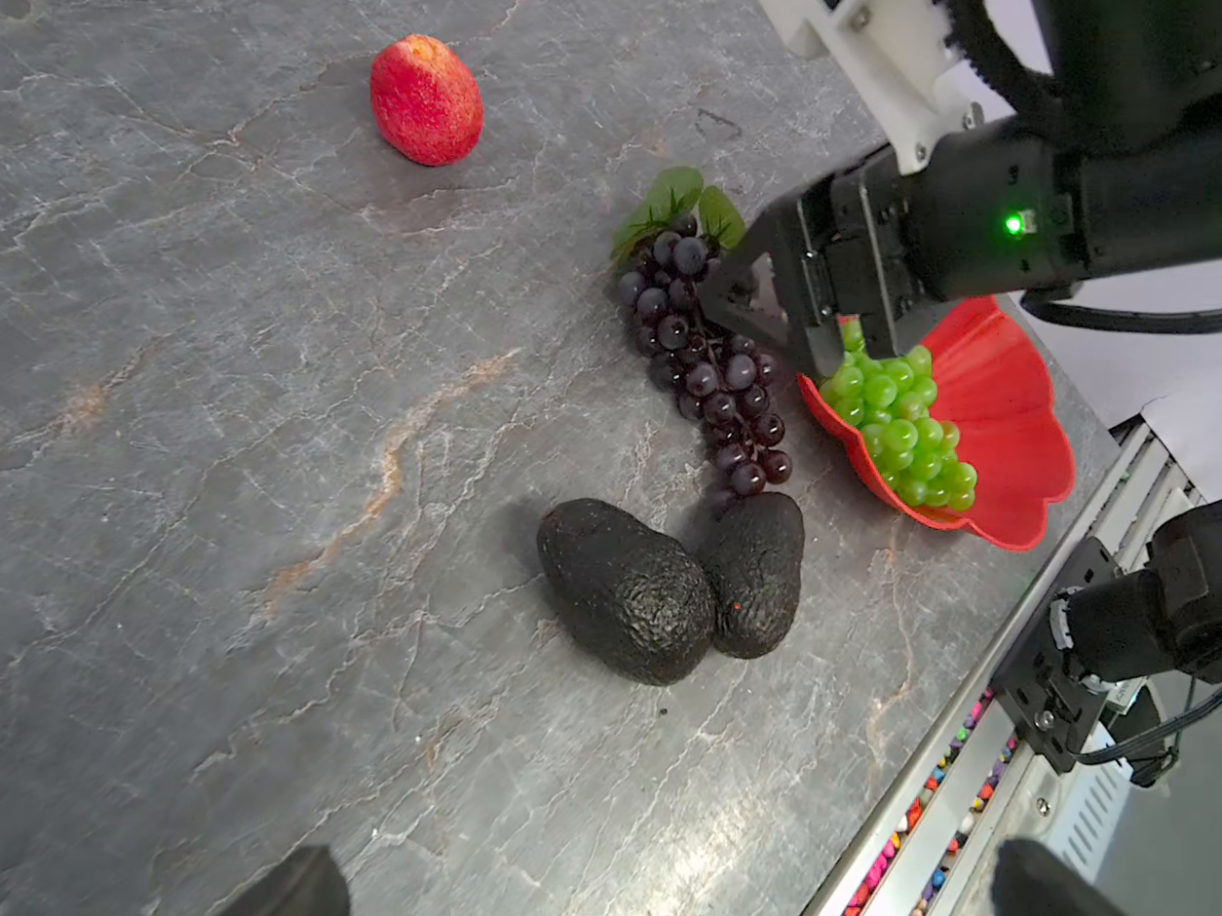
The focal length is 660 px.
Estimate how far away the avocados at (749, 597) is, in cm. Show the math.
Physical size ≈ 7.8 cm
Edge pixels: (749, 497), (749, 659)
Size in the image = 659 − 497 = 162 px
Depth = focal length × physical size / size in the image = 660 × 7.8 / 162 = 31.8 cm
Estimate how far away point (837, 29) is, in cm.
23.3
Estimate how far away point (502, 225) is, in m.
0.385
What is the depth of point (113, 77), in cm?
31.3
